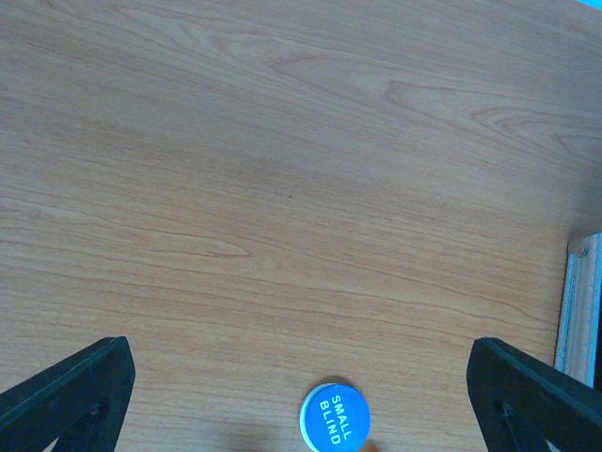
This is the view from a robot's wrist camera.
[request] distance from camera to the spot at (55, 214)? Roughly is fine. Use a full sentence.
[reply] The spot at (55, 214) is at a depth of 25 centimetres.
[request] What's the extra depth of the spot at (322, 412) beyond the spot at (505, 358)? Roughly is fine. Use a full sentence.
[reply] How much farther the spot at (322, 412) is than the spot at (505, 358) from the camera: 17 centimetres.
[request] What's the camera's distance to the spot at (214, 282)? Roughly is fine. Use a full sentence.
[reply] The distance from the camera to the spot at (214, 282) comes out to 26 centimetres.
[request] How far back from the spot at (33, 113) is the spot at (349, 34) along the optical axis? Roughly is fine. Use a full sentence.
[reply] With the spot at (33, 113) set to zero depth, the spot at (349, 34) sits at 8 centimetres.
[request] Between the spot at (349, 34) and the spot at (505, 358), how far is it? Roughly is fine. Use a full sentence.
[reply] The actual distance between the spot at (505, 358) and the spot at (349, 34) is close to 34 centimetres.
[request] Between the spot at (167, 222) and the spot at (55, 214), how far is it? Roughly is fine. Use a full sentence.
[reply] Going straight from the spot at (55, 214) to the spot at (167, 222) covers 7 centimetres.
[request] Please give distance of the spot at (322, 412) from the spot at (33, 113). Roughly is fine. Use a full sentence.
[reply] The actual distance between the spot at (322, 412) and the spot at (33, 113) is close to 30 centimetres.
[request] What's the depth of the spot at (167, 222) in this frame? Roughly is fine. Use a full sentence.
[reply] The spot at (167, 222) lies at roughly 27 centimetres from the camera.
